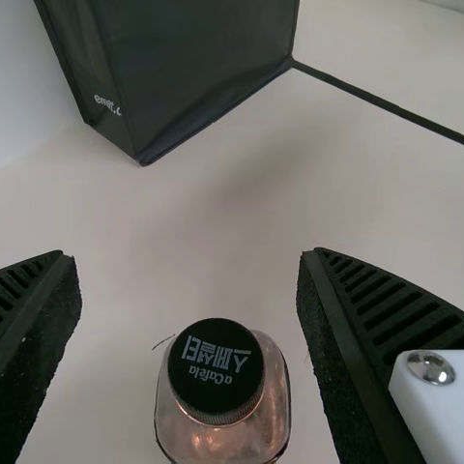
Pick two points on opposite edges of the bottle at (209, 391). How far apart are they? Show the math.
True size ≈ 6.2 cm
Edge pixels: (157, 391), (289, 391)
Size in the image = 289 − 157 = 132 px
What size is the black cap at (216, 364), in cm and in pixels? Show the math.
True size ≈ 3.9 cm
Edge pixels: (216, 319), (216, 424)
Size in the image = 424 − 319 = 105 px
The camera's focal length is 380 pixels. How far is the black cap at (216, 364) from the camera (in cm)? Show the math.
Distance = focal length × true size ÷ size in the image = 380 × 3.9 ÷ 105 = 14.1 cm
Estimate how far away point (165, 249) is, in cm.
37.9
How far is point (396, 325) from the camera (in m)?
0.08
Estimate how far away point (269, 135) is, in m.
0.47
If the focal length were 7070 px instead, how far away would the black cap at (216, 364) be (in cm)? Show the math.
Distance = focal length × true size ÷ size in the image = 7070 × 3.9 ÷ 105 = 262.6 cm
